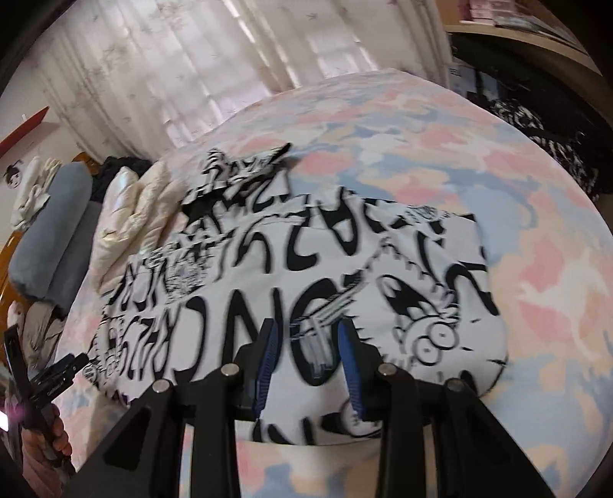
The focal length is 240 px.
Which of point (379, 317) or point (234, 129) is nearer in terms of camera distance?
point (379, 317)

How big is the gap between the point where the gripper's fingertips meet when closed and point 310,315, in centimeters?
9.8

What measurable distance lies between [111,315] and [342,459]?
0.47 metres

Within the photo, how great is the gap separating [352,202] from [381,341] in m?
0.17

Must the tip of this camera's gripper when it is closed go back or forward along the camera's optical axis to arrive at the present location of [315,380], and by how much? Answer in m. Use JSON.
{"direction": "forward", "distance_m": 0.053}

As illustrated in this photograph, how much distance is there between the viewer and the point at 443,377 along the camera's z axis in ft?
0.44

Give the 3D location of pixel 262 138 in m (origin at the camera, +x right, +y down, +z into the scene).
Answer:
(-0.130, -0.363, 0.604)

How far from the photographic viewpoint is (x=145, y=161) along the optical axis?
3.708 feet

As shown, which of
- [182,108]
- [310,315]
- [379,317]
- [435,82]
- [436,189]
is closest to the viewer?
[379,317]

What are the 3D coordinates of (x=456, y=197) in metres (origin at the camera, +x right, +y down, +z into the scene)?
(0.195, -0.085, 0.252)

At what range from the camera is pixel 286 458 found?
151 millimetres

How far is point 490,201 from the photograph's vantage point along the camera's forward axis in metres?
0.23

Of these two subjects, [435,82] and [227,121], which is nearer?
[435,82]

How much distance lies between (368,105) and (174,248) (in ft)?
1.94

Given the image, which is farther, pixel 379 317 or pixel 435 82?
pixel 435 82

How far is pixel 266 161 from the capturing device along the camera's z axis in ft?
1.38

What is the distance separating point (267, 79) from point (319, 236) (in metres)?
1.20

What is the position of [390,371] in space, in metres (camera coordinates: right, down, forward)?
(0.030, 0.038, 0.073)

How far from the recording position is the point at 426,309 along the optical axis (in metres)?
0.18

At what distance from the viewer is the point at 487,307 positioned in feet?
0.46

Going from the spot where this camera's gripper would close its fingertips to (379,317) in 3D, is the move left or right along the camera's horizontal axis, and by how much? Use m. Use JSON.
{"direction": "right", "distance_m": 0.062}

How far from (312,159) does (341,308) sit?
32.6cm

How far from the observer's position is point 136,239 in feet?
1.35

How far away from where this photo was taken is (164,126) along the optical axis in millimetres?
1110

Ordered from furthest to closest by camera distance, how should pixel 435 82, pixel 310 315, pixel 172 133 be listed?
pixel 172 133, pixel 435 82, pixel 310 315

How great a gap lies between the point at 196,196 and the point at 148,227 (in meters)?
0.14

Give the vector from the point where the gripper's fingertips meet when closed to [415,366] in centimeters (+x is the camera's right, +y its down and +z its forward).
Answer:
(8.1, 4.1, 2.1)
